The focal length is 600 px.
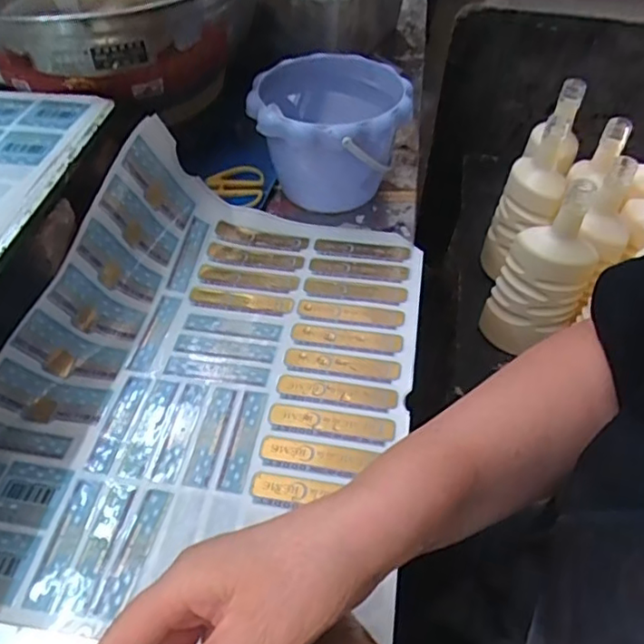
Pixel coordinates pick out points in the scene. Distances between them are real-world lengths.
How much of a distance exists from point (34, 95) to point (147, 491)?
35.4cm

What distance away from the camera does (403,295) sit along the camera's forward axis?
0.55m

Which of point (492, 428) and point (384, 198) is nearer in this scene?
point (492, 428)

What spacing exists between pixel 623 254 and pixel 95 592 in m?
0.70

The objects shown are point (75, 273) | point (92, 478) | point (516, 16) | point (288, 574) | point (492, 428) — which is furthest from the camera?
point (516, 16)

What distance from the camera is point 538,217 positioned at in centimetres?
84.0

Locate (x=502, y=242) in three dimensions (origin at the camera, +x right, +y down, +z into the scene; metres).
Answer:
(0.270, -0.119, 0.895)

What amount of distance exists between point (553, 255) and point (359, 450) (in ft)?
1.34

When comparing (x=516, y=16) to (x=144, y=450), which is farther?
(x=516, y=16)

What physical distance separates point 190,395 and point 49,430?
105 mm

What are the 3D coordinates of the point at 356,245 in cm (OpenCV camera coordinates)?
(3.4, -7.6, 59.3)

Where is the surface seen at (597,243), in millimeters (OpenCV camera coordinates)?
(340, -97, 737)

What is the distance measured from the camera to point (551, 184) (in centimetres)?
83.2

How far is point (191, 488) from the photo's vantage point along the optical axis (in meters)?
0.41

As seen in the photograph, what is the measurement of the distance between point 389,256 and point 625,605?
1.337 feet

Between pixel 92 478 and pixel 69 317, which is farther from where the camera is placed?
pixel 69 317

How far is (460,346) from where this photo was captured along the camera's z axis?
134.0cm

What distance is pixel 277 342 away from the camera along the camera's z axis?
50.4cm

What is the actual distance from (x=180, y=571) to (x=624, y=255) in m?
0.69

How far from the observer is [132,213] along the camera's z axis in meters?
0.51

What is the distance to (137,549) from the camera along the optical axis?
389 millimetres

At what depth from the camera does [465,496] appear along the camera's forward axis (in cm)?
30.2

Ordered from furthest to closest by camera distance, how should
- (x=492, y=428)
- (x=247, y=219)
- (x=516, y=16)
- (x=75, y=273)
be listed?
(x=516, y=16) → (x=247, y=219) → (x=75, y=273) → (x=492, y=428)
